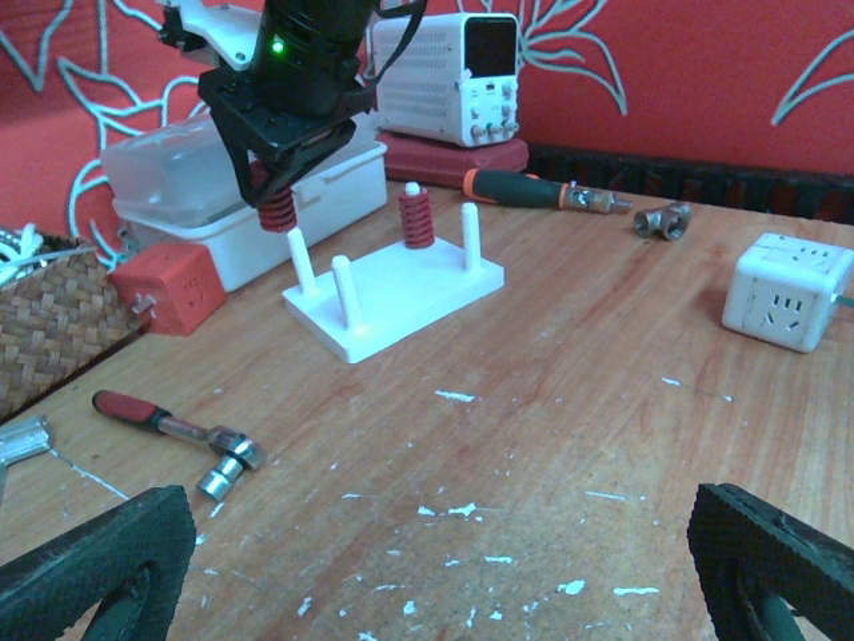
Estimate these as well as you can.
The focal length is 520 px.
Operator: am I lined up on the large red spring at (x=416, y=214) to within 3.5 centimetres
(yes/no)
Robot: no
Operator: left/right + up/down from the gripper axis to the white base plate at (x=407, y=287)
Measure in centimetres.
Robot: 2.9 left, 8.9 down
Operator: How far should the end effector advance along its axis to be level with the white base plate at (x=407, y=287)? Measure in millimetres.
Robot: 341
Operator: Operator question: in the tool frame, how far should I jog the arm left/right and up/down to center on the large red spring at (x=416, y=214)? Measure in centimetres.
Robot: 2.3 left, 4.2 down
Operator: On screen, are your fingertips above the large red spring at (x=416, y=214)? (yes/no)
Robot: no
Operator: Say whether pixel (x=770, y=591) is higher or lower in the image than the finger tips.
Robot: lower
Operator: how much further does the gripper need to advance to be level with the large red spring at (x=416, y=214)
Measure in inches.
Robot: 16.0
